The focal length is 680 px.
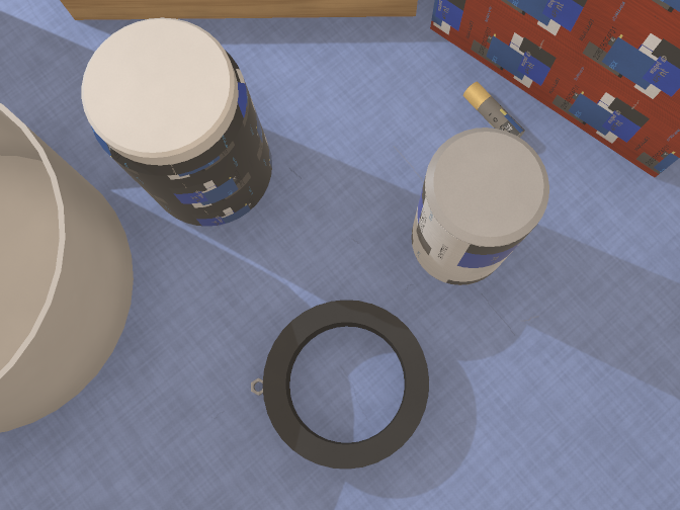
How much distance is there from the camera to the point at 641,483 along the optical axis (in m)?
0.433

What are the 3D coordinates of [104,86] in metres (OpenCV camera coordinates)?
(-0.123, -0.088, 0.365)

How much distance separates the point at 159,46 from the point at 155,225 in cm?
14.9

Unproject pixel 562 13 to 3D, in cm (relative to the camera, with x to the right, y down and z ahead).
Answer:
(13.1, -14.2, 39.6)

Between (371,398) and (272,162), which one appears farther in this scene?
(272,162)

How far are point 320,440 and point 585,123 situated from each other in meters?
0.284

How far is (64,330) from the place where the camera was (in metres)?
0.382

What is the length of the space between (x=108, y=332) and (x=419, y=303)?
20.3cm

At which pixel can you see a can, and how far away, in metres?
[478, 204], 0.351 metres

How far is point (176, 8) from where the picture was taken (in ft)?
1.656

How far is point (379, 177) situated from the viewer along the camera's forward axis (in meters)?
0.485

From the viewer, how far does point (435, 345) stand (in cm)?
45.7

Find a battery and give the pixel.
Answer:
(492, 109)

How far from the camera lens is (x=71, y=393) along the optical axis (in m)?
0.448

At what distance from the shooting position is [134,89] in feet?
1.194

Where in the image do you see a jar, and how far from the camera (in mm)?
(178,119), 359 mm

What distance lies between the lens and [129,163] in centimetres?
37.4

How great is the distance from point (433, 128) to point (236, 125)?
0.559 feet
